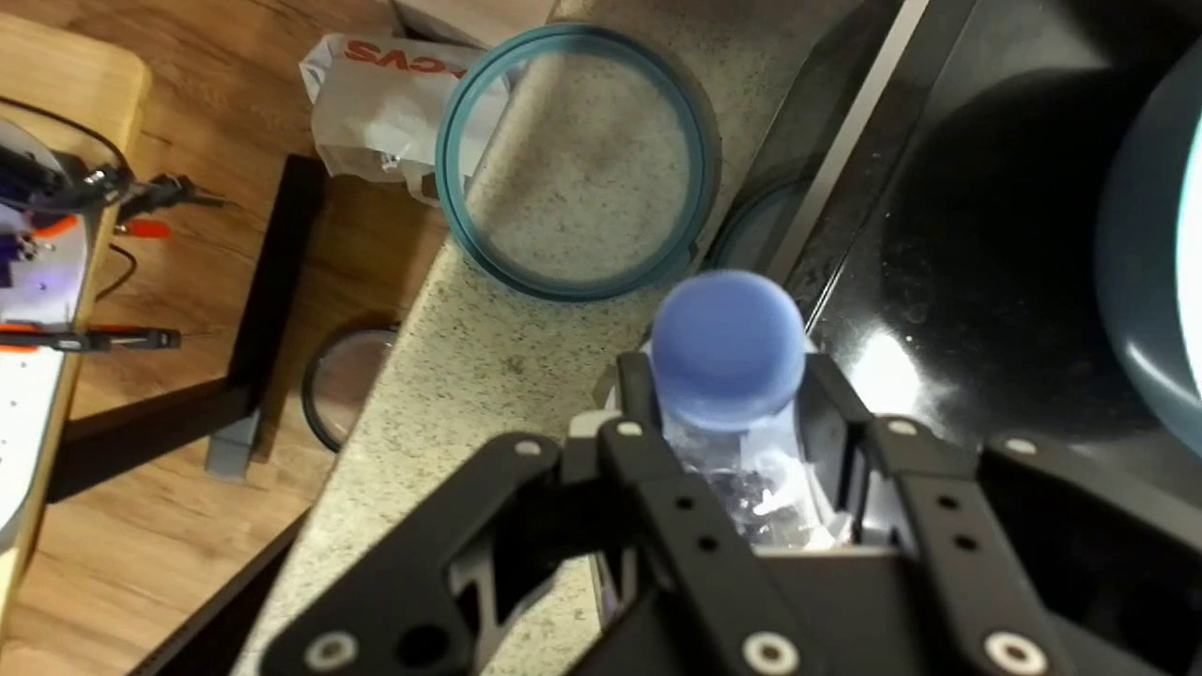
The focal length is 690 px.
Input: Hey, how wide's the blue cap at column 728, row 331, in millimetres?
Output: 34 millimetres, roughly.
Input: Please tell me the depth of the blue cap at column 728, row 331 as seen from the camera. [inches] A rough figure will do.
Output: I'd estimate 6 inches.
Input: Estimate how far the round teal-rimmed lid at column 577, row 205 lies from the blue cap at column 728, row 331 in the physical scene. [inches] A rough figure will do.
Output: It's about 21 inches.
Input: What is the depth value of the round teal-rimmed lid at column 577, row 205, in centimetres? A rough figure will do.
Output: Roughly 67 centimetres.
